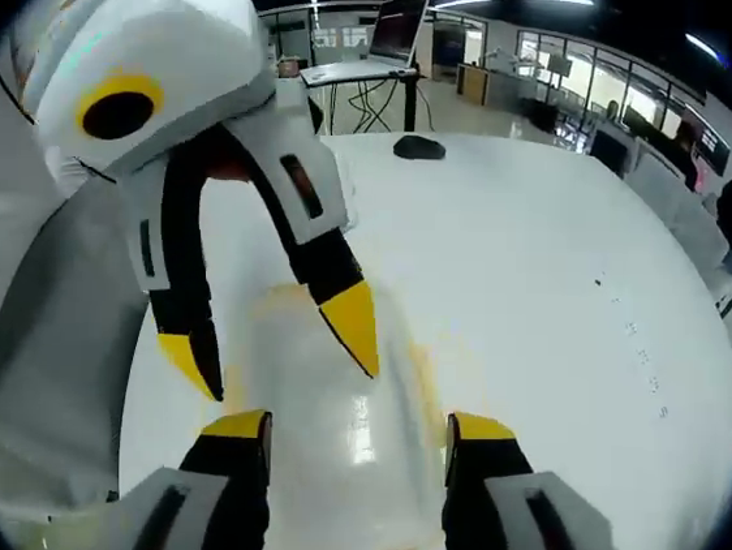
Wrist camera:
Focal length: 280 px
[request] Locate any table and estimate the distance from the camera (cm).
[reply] <521, 248>, 32.1 cm
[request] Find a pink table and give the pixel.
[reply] This photo doesn't show any pink table.
